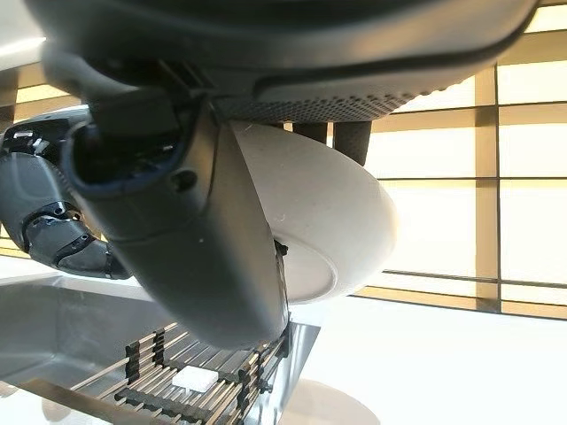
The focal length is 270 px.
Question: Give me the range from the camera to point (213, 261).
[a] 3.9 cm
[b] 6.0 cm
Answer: b

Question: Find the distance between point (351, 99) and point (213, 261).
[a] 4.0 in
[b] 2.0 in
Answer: b

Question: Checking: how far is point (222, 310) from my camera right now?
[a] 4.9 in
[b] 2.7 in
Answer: b

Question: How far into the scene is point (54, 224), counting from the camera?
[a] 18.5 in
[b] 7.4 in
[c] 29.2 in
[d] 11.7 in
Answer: b

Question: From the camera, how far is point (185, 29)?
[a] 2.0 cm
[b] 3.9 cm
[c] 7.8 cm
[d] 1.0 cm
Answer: b

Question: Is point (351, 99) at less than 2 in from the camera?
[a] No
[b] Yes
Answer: a

